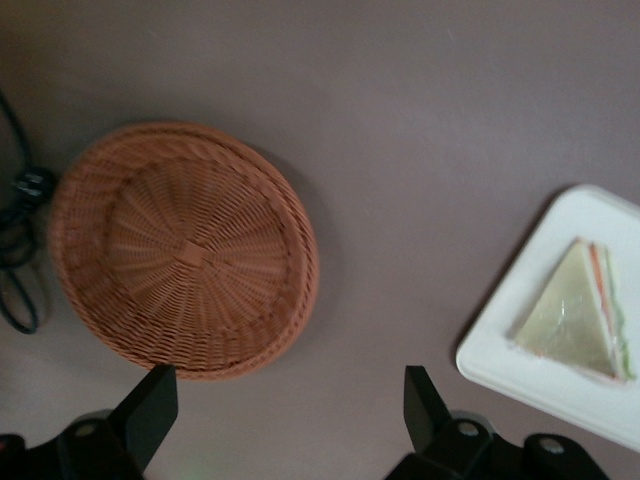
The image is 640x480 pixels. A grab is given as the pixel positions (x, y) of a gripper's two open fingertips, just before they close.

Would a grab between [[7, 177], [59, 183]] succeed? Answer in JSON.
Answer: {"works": true}

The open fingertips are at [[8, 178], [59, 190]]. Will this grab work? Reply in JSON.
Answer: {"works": true}

